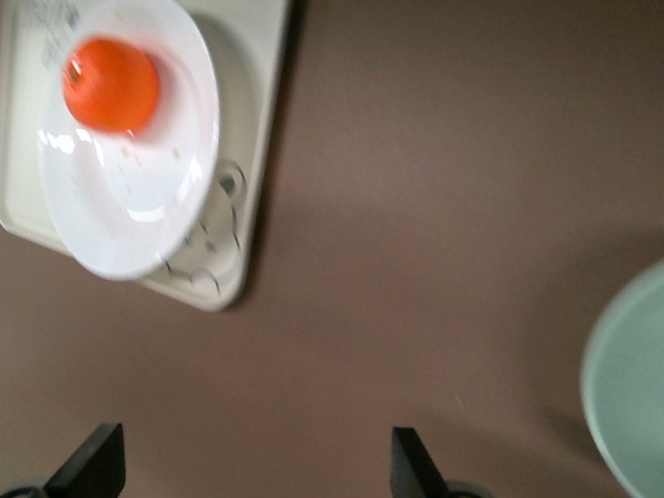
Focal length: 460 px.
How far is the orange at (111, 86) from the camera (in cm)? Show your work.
Actual size ≈ 7.3 cm
Edges: (92, 130), (131, 44)
Size in pixels = √((131 − 92)² + (130 − 44)²) = 94 px
Depth = focal length × actual size ÷ size in pixels = 460 × 7.3 ÷ 94 = 35.7 cm
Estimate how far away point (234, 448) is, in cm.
35.9
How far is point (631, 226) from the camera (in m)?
0.212
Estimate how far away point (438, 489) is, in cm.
11.4
